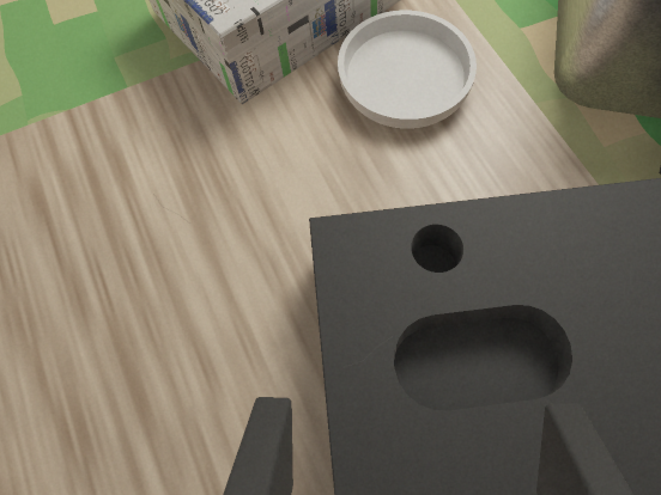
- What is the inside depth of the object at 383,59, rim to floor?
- ~9 millimetres
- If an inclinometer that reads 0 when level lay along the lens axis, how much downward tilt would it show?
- ~67 degrees
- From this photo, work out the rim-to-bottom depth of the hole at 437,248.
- ~19 millimetres
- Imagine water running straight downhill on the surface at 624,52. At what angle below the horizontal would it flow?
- ~90 degrees
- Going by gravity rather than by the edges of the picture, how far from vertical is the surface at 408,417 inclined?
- ~90 degrees
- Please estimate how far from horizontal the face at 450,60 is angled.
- ~1 degree
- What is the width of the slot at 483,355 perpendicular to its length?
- ~30 millimetres
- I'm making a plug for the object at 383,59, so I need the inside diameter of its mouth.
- ~57 millimetres
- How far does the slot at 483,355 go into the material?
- ~15 millimetres
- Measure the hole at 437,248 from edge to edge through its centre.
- ~18 millimetres
